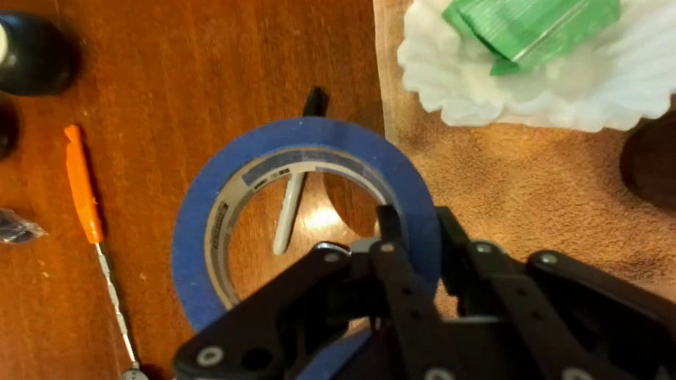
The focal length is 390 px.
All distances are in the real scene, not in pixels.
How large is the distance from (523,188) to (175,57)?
11.53 inches

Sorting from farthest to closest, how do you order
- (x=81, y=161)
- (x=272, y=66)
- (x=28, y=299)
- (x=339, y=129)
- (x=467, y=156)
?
(x=28, y=299)
(x=81, y=161)
(x=272, y=66)
(x=467, y=156)
(x=339, y=129)

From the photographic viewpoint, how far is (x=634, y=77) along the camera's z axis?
0.233 m

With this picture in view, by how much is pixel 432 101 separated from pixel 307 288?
17.1 centimetres

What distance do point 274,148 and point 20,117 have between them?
1.067ft

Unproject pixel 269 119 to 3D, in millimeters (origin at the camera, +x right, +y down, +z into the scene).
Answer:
(-57, -58, 311)

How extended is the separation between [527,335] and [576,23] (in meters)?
0.233

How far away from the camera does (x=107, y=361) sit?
0.346m

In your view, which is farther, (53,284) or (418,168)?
(53,284)

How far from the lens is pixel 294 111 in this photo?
30.8 centimetres

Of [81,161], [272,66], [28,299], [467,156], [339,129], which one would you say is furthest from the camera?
[28,299]

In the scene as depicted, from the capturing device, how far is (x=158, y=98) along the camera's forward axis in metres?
0.327

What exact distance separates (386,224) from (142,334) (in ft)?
0.958

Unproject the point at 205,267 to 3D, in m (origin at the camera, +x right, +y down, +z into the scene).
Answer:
(-0.054, 0.031, 0.155)

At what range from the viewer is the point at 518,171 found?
0.278 m

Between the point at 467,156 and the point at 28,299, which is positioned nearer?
the point at 467,156

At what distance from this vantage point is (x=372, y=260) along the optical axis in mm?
121

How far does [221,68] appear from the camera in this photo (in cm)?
31.6

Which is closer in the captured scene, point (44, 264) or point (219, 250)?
point (219, 250)

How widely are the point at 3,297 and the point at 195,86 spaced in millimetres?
272

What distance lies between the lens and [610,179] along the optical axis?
0.877ft

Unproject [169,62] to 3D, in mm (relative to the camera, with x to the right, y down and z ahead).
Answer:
(-143, -108, 324)

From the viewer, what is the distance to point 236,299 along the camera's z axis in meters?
0.168
